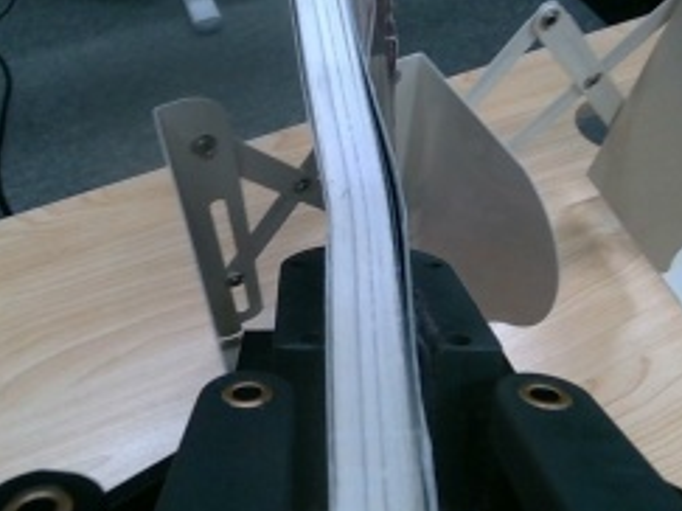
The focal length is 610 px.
Is the surface at 4,349 less than 0.61 metres from the camera?
Answer: yes
The surface at 96,37 — depth? Answer in a sentence.
Answer: Its depth is about 1.448 metres.
Can you estimate how far the surface at 416,119 is from the surface at 4,349? Tell me briefly.
Answer: Approximately 0.258 metres.
Say the depth of the surface at 543,473. Answer in a sentence.
Answer: The surface at 543,473 sits about 0.061 metres away.
What's the camera depth reading for the surface at 416,119? Tell me briefly.
Answer: Looks like 0.250 metres.
What is the depth value of the surface at 46,35? Answer in a sentence.
Answer: Its depth is about 1.455 metres.
Estimate the real-world distance between the surface at 96,37 and the surface at 565,183. Answer in a sentence.
Answer: My estimate is 1.373 metres.
Can you tell how far the surface at 565,183 is from the camera? Answer in a sentence.
Answer: It's about 0.399 metres away.
